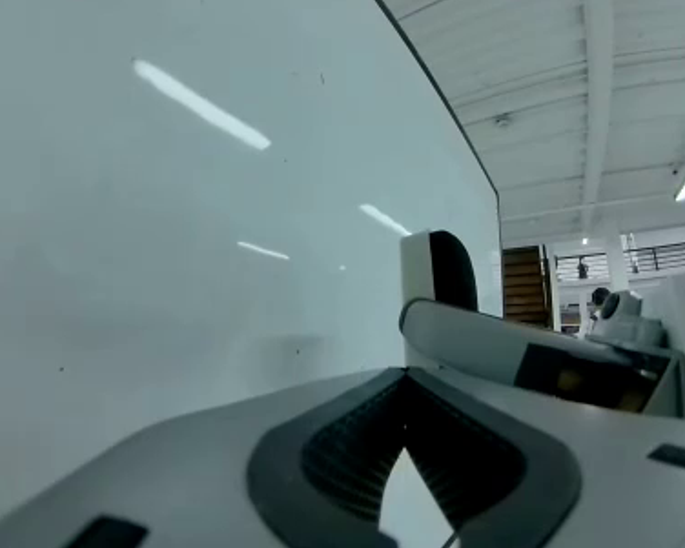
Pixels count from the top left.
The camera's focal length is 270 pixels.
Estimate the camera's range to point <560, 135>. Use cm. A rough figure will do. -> 175 centimetres, roughly.
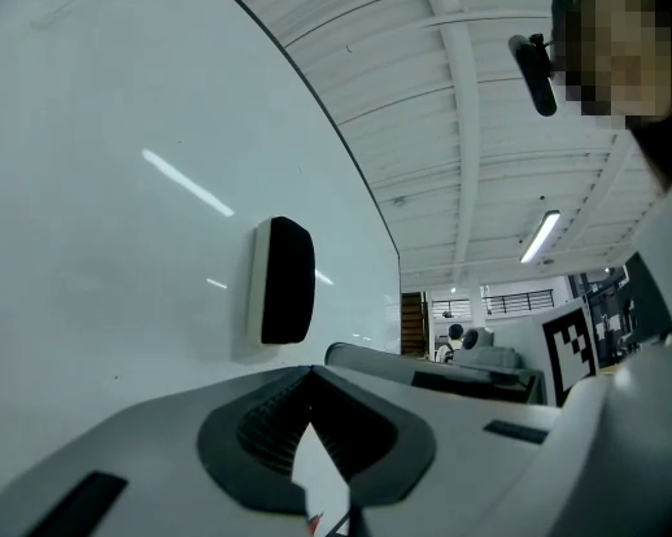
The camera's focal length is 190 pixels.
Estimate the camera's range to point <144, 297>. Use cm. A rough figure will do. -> 8 centimetres, roughly.
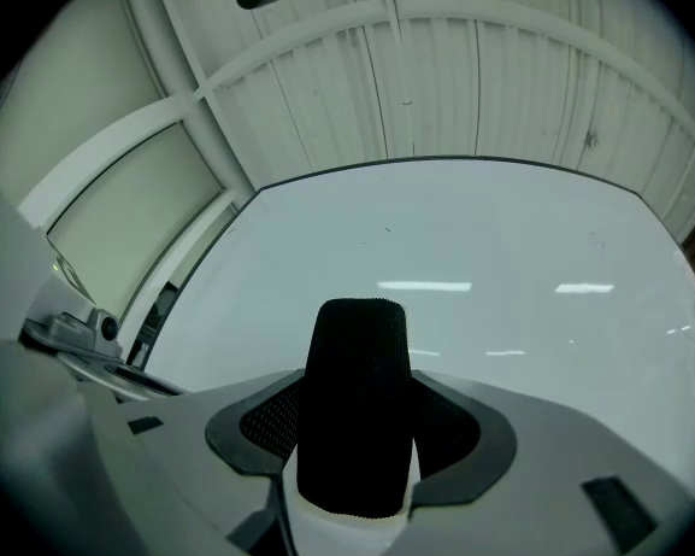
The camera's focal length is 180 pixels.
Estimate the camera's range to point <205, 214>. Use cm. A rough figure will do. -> 119 centimetres, roughly.
